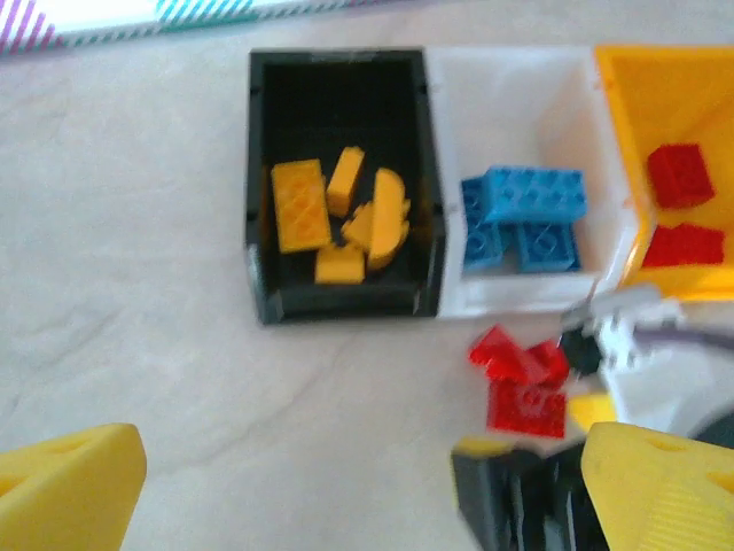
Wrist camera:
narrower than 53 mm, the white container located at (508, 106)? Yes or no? no
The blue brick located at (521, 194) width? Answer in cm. 3.5 cm
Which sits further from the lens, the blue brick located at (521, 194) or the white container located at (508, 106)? the white container
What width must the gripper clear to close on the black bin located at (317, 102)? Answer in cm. 11.9 cm
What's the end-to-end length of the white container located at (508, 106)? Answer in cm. 18.5 cm
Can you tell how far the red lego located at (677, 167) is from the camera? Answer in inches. 14.1 in
